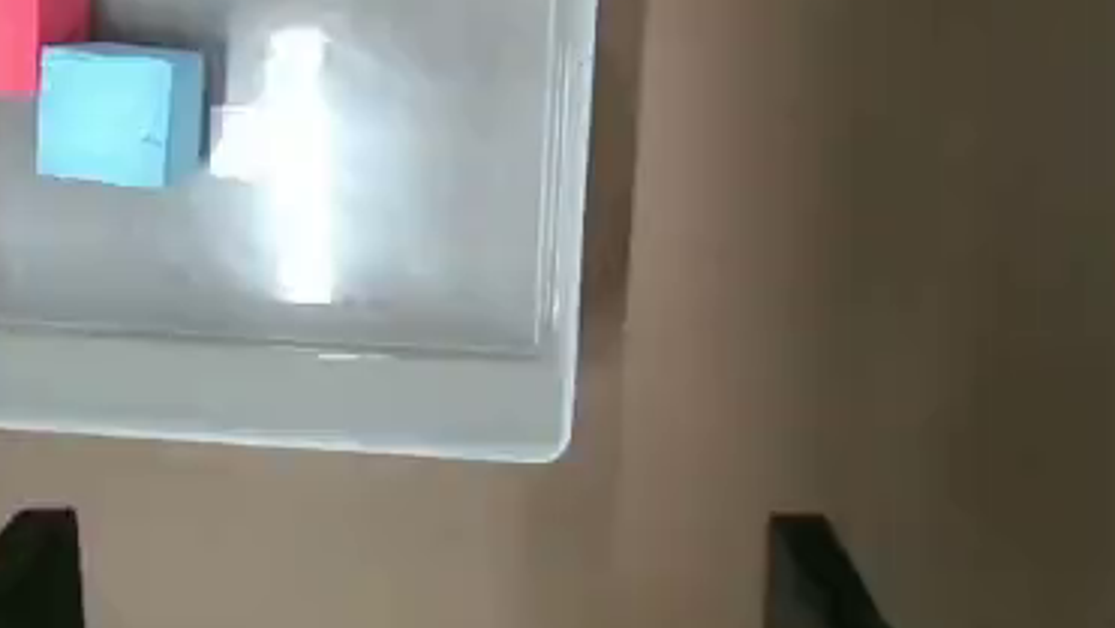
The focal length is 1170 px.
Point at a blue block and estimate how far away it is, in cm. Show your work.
Position in the image: (121, 109)
Opposite edges: (41, 107), (202, 123)
Size in the image = sqrt((202 - 41)^2 + (123 - 107)^2) = 162 px
Real size ≈ 7.4 cm
Depth = focal length * real size / size in the image = 1170 * 7.4 / 162 = 53.4 cm
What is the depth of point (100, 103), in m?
0.54
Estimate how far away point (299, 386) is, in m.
0.57
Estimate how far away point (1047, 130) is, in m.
0.58
